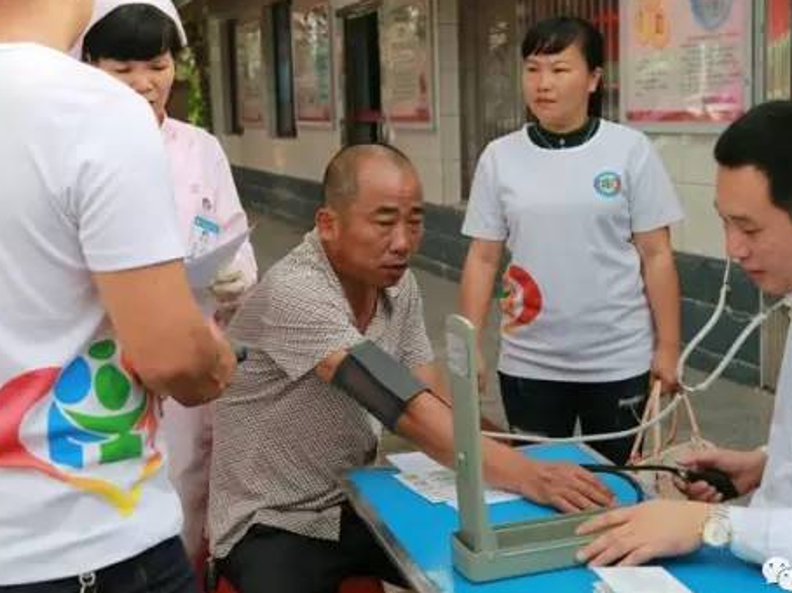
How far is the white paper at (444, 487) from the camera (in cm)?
203.5
